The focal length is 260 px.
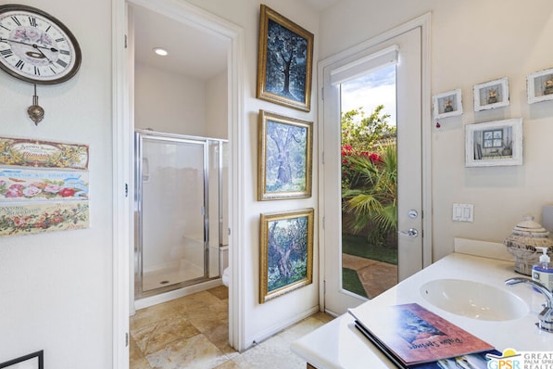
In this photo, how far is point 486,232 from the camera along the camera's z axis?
62.1 inches

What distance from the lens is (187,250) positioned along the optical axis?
364cm

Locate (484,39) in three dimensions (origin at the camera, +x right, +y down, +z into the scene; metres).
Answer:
(1.26, -0.88, 1.57)

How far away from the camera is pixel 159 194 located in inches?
137

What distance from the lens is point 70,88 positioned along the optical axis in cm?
125

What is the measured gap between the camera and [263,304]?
2.10 m

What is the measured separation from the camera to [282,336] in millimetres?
2148

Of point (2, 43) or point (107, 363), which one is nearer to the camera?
point (2, 43)

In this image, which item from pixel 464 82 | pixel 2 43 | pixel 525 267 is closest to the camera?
pixel 2 43

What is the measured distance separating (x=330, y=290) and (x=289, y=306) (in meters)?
0.43

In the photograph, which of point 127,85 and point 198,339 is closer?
point 127,85

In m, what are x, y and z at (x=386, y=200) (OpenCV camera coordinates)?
(0.86, 0.13, 2.03)

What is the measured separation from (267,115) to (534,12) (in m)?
1.64

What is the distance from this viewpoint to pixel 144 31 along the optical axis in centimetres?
267

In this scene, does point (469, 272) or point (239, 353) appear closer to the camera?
point (469, 272)

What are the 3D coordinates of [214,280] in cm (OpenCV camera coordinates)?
(-79, 121, 327)

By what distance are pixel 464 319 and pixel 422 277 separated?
408 millimetres

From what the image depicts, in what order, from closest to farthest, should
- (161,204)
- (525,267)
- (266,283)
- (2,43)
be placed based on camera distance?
(2,43) → (525,267) → (266,283) → (161,204)

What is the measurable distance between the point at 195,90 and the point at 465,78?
3.47 m

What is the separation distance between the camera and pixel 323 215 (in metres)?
2.48

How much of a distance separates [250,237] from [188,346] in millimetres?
963

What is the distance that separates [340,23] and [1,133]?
8.03 ft

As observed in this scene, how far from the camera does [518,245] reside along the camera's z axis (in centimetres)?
128
